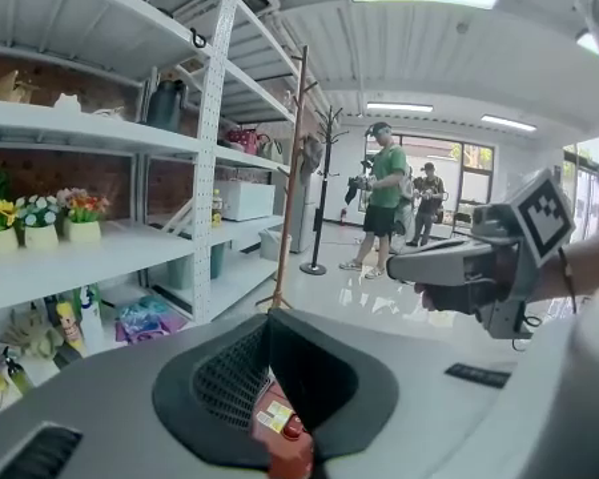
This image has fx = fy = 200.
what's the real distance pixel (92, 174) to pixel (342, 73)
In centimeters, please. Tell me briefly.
distance from pixel (92, 174) to pixel (342, 73) is roughly 372.5 centimetres
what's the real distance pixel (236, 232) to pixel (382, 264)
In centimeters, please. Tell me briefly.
distance from pixel (236, 232) to pixel (382, 264) is roughly 196.2 centimetres
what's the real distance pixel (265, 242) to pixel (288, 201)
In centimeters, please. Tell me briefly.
distance from pixel (265, 242) to pixel (288, 201) is roughly 84.3 centimetres
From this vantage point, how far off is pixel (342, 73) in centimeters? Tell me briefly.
Pixel (342, 73) lies at roughly 276.5 centimetres from the camera.
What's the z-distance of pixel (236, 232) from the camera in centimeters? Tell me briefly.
The depth of pixel (236, 232) is 108.1 centimetres.
